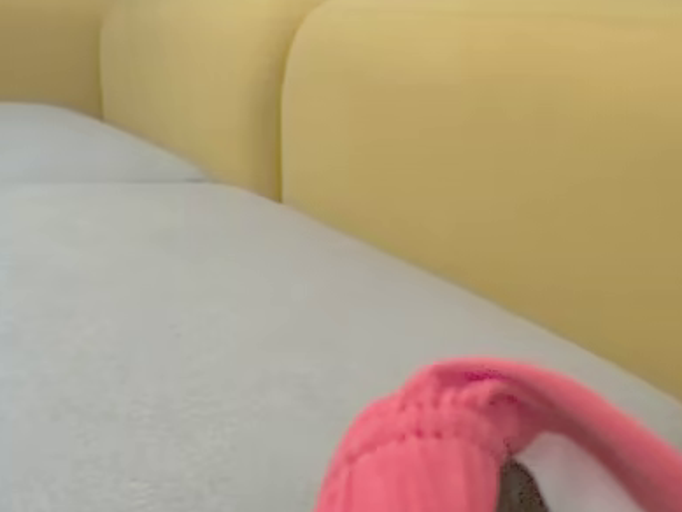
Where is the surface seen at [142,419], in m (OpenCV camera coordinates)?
(-0.134, 0.112, 0.594)

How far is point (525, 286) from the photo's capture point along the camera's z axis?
38.13 inches

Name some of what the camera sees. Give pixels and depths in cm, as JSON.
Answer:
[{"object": "yellow backrest", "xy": [670, 206], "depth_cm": 77.3}]

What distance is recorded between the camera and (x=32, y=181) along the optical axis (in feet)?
4.63

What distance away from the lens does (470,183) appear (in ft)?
3.48

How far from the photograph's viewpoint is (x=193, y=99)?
190.0 cm

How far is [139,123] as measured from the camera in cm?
227.6

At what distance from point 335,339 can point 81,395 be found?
0.21 metres

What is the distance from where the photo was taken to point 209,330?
2.451 feet

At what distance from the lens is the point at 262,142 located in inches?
64.29

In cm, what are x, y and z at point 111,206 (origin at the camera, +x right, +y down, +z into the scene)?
(-30.0, -6.1, 121.4)

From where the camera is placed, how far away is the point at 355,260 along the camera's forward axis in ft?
3.42

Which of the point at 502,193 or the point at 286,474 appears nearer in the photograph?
the point at 286,474

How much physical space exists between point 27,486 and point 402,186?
2.481 feet

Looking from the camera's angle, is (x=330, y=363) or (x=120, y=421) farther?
(x=330, y=363)

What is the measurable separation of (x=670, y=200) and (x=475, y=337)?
0.22m

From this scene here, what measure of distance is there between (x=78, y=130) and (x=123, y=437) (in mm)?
1526

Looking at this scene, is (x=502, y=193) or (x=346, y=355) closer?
(x=346, y=355)
